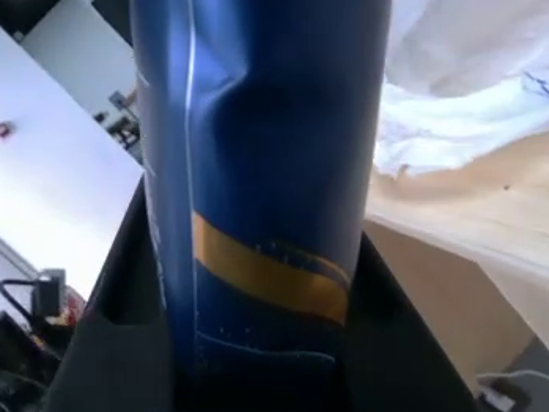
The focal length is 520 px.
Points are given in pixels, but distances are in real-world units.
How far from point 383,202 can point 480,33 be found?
9.30 inches

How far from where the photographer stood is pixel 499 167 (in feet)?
1.386

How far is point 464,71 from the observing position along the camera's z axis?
55.7 cm

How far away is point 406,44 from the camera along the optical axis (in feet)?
1.971

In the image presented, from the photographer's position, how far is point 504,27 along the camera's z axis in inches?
22.31

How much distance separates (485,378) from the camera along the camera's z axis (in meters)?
1.449

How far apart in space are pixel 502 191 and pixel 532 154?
0.035 metres

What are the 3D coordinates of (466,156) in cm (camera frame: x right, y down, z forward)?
(14.5, -3.8, 42.1)

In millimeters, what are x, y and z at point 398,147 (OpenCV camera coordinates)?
(109, -53, 485)

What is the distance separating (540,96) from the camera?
40.6 centimetres

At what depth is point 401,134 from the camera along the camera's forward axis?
1.629 feet

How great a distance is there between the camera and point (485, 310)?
1421 mm

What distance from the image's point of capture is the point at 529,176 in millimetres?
393

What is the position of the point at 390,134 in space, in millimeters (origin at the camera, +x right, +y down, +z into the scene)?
(108, -68, 510)
